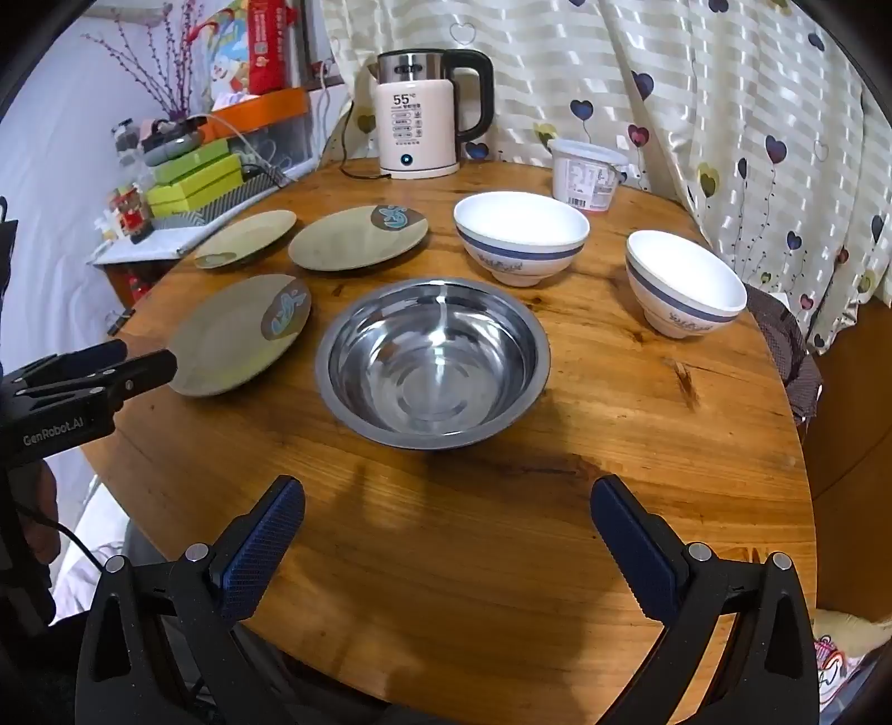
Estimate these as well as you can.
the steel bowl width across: 13 cm
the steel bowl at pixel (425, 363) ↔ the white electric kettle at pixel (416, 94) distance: 46 cm
